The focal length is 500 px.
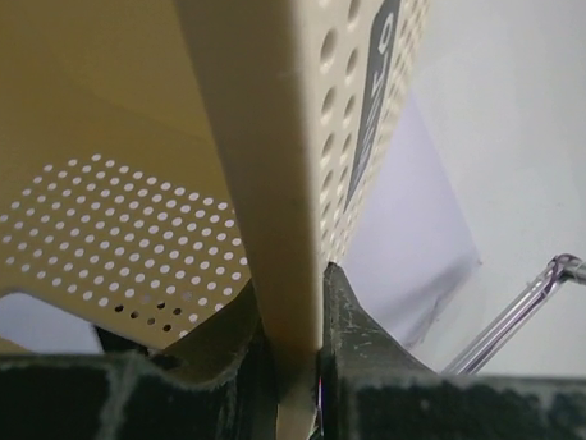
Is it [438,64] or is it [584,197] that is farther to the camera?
[584,197]

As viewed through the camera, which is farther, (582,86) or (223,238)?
(582,86)

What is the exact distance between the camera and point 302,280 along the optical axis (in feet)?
0.289

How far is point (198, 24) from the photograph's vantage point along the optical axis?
0.057 meters

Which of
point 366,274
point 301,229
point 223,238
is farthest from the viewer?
point 366,274

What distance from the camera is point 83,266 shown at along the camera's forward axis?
0.271 metres

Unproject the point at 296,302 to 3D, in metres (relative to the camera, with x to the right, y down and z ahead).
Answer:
(0.001, 0.015, 0.093)

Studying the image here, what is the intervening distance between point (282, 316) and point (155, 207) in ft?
0.672

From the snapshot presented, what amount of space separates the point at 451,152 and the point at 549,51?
323mm

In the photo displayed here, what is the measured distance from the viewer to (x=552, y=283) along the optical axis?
32.88 inches

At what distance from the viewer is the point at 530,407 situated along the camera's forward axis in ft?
0.107

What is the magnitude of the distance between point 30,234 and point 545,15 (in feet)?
3.313

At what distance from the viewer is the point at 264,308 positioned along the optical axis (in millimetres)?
96

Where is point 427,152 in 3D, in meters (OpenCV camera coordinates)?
(0.233, -0.116, 0.849)

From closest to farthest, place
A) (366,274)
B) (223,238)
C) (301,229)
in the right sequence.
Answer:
(301,229)
(223,238)
(366,274)

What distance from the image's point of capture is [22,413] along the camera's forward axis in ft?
0.121

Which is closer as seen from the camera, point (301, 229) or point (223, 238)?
point (301, 229)

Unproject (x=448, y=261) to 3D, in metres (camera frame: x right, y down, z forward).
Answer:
(0.292, 0.078, 0.924)

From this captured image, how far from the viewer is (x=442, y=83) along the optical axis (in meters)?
0.865

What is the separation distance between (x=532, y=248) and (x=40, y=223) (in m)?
0.998

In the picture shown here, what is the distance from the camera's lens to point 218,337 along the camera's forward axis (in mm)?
96

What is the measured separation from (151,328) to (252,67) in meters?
0.213

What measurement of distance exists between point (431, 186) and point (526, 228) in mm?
296
